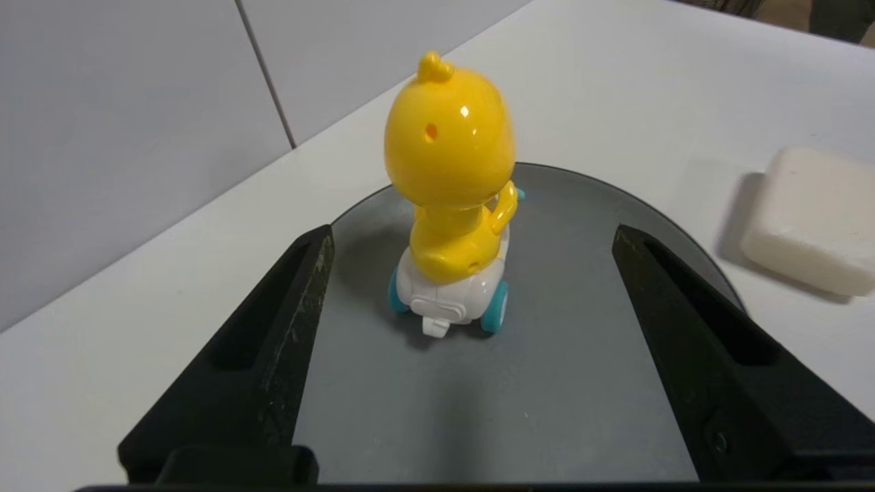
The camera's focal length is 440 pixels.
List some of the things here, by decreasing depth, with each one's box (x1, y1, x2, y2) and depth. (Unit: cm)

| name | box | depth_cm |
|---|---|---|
| white sponge block | [741, 148, 875, 296] | 23.8 |
| gray round plate | [294, 164, 740, 483] | 20.7 |
| yellow duck toy | [384, 52, 521, 284] | 15.7 |

